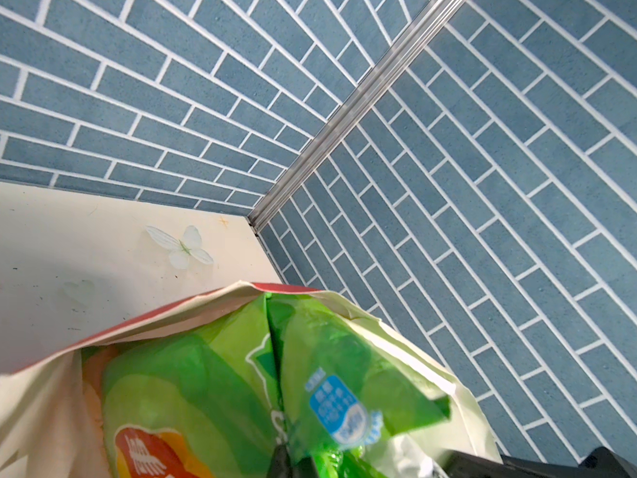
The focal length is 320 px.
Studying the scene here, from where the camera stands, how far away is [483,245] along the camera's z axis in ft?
1.848

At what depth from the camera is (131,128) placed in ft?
1.383

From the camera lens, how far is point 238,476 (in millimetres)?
87

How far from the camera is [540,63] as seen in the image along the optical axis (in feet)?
1.775

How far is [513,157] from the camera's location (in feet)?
1.805

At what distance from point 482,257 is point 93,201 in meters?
0.604

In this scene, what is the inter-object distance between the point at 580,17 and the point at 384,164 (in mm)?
314

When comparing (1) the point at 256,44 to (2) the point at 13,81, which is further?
(1) the point at 256,44

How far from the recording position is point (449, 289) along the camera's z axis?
585mm

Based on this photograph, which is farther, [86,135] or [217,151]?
[217,151]

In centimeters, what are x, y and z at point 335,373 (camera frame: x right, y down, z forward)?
(0.4, 3.5, 8.7)

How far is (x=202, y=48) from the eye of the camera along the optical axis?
1.333 feet

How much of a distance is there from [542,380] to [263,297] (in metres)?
0.570

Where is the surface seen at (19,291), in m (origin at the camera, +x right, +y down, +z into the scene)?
(-0.306, 0.049, 0.299)

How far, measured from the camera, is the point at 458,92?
0.595 m

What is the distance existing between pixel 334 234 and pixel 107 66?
46.8cm

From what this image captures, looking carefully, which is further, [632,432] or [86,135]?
[632,432]
